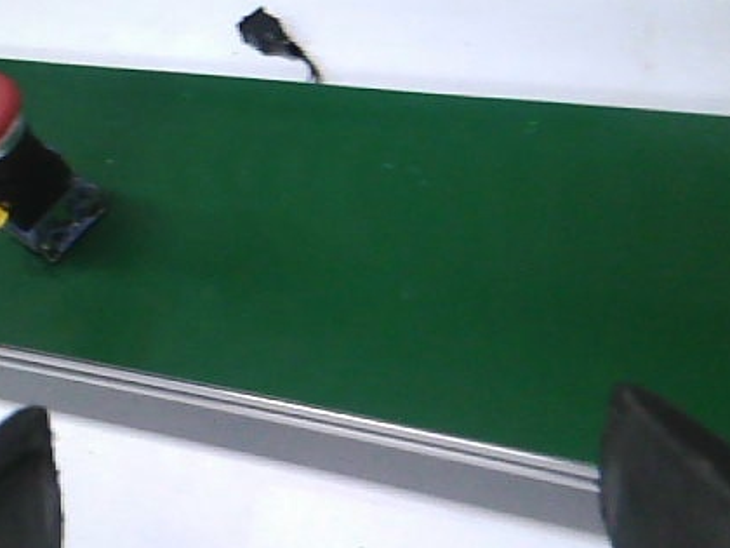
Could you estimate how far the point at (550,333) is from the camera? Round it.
30 centimetres
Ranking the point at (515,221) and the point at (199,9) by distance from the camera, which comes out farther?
the point at (199,9)
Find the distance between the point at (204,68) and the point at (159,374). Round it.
24 centimetres
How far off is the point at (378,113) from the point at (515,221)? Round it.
8 centimetres
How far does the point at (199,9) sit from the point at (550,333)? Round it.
33 centimetres
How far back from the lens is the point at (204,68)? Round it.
49 centimetres
